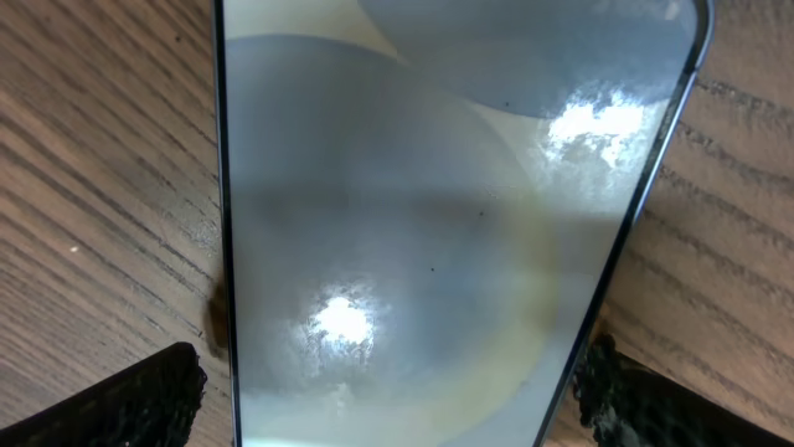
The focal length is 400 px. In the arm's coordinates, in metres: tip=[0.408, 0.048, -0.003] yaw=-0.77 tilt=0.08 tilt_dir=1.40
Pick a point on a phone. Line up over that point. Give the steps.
Phone: pixel (444, 128)
Spot straight below the gripper: (394, 366)
Offset right in the image ~ 0.009 m
Offset up in the image ~ 0.056 m
Image right, in the arm's axes = (cos(yaw), sin(yaw)) = (cos(-0.77), sin(-0.77)) = (0.718, -0.696)
Image up, in the arm's axes = (-sin(yaw), cos(yaw)) = (0.696, 0.718)
Move = offset right * image right + offset up * image up = 0.009 * (0.718, -0.696) + 0.056 * (0.696, 0.718) = (0.045, 0.034) m
New position = tip + move = (0.408, 0.048) + (0.045, 0.034) = (0.453, 0.082) m
Distance to move = sqrt(0.045**2 + 0.034**2) = 0.056 m
Already lined up (within 0.02 m)? 0.056 >= 0.02, so no
